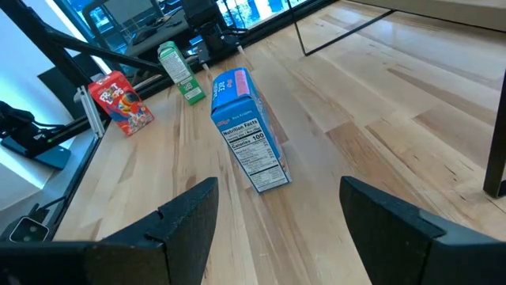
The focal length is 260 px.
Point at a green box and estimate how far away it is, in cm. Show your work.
Position in the image: (171, 58)
Endpoints: (162, 44), (197, 100)
Apparent size = √((197 - 162)² + (100 - 44)²) = 66 px
Real size ≈ 13.4 cm
Distance from the camera = focal length · real size / apparent size = 260 · 13.4 / 66 = 52.8 cm
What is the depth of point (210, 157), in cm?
40.0
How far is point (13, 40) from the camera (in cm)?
281.1
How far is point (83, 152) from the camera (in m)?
0.623
